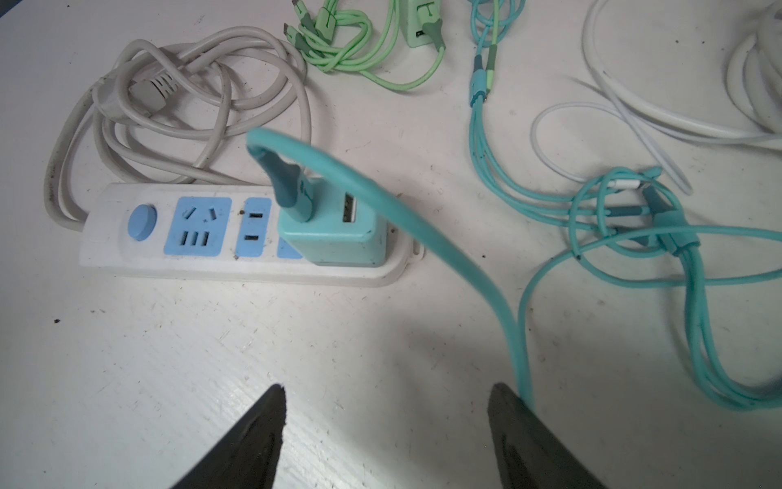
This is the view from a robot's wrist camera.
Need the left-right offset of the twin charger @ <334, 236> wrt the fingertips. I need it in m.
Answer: Left: 0.020 m
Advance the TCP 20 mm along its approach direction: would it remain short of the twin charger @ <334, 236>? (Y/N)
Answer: Y
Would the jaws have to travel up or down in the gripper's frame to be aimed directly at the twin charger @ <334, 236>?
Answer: Up
